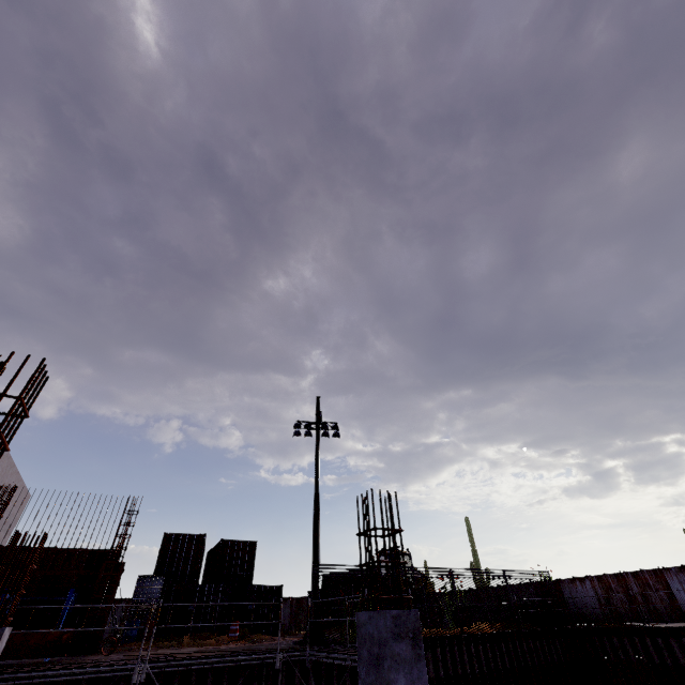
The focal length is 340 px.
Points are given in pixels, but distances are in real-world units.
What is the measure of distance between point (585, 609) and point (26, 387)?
28.9 metres

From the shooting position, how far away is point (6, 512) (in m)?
30.5

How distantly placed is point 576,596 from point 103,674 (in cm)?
2485

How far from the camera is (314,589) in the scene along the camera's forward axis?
14.9 m

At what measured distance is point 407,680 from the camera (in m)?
3.97

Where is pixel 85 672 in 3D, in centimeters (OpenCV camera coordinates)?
(-729, 935, 970)

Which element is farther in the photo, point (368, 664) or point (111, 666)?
point (111, 666)

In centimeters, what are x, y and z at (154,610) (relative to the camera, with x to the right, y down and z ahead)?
(-923, 1317, 1683)

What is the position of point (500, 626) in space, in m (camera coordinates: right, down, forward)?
(8.80, 15.84, 19.09)

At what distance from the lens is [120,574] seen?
48.4 feet

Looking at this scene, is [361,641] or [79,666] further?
[79,666]

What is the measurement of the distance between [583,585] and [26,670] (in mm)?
26544

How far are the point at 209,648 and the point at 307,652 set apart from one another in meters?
5.02

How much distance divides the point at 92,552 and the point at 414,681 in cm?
1688

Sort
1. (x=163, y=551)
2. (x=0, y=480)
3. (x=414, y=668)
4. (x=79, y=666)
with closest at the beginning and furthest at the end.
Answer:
(x=414, y=668), (x=79, y=666), (x=163, y=551), (x=0, y=480)

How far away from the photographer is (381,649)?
13.3 feet

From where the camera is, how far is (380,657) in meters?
4.02

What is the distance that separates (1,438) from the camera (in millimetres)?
3572

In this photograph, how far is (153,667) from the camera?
10.4 metres

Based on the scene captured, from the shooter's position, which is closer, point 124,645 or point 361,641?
point 361,641

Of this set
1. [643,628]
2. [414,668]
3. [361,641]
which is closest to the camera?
[414,668]

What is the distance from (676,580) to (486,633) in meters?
10.2

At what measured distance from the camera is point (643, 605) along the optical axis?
18281 millimetres
